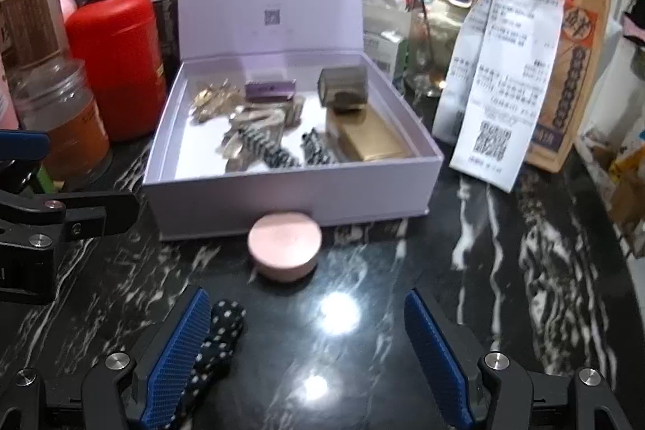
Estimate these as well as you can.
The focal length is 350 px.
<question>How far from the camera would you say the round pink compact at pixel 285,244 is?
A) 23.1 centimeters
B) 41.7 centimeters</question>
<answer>A</answer>
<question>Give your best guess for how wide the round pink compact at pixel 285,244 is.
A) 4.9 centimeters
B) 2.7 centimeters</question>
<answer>A</answer>
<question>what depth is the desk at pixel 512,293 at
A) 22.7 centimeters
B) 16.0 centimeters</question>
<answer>A</answer>
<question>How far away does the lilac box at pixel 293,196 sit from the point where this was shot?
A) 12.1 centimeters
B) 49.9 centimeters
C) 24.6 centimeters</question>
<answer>C</answer>
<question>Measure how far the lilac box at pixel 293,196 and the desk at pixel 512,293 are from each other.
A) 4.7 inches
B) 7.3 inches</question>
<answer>B</answer>
